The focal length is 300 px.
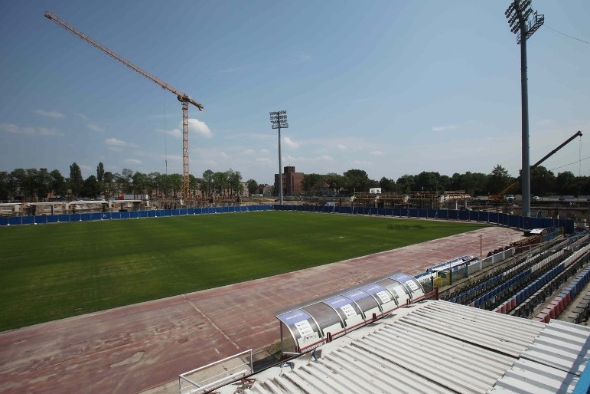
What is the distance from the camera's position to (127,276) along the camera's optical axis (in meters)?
23.1

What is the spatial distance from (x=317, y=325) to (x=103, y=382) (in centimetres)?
742

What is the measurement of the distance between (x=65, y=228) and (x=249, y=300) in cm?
4899

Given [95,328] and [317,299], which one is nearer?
[317,299]

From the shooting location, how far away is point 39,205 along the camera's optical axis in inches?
3025

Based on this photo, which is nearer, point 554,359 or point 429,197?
point 554,359

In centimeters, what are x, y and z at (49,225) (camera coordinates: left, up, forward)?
(4426, -525, 5652)

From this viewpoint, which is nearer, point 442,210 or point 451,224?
point 451,224

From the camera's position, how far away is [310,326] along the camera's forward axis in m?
9.93

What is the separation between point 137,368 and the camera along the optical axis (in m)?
11.2

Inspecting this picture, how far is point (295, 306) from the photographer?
10.8 metres

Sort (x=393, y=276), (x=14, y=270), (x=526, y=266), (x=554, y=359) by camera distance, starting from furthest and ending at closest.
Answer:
(x=14, y=270), (x=526, y=266), (x=393, y=276), (x=554, y=359)

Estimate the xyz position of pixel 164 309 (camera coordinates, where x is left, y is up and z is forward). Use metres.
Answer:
(6.97, -6.02, 16.51)

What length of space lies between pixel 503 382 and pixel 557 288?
12.9 metres

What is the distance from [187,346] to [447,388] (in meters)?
10.4

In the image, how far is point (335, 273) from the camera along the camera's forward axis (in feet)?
72.2

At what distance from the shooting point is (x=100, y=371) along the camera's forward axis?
11108 millimetres

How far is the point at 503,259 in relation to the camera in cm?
2360

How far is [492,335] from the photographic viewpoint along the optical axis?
23.7 ft

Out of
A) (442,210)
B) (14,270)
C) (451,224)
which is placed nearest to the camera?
(14,270)

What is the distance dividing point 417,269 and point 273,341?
559 inches

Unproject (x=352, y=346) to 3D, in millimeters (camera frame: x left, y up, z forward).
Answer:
(-1426, -3689, 7396)

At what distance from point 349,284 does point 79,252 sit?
28.6 meters
